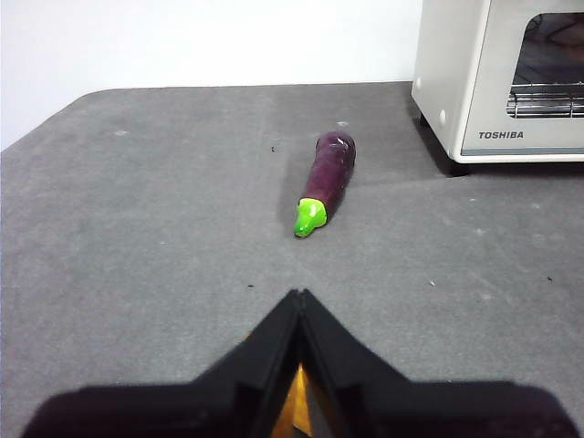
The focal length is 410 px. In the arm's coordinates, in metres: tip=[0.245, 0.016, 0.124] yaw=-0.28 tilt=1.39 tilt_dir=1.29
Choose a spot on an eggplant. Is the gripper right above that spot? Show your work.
Eggplant: pixel (333, 164)
Where the gripper would land: below the picture
Offset right in the picture ≈ 0.031 m
Offset up in the picture ≈ 0.282 m
Picture right, in the arm's axes = (cos(yaw), sin(yaw)) = (cos(-0.28), sin(-0.28)) = (0.961, -0.276)
Picture up, in the arm's axes = (-sin(yaw), cos(yaw)) = (0.276, 0.961)
Move = offset right × picture right + offset up × picture up = 0.031 × (0.961, -0.276) + 0.282 × (0.276, 0.961) = (0.108, 0.262) m
Goal = tip + move = (0.245, 0.016) + (0.108, 0.262) = (0.353, 0.278) m
Length of the move = √(0.108² + 0.262²) = 0.283 m
Lined up (within 0.02 m)? 0.283 ≥ 0.02, so no
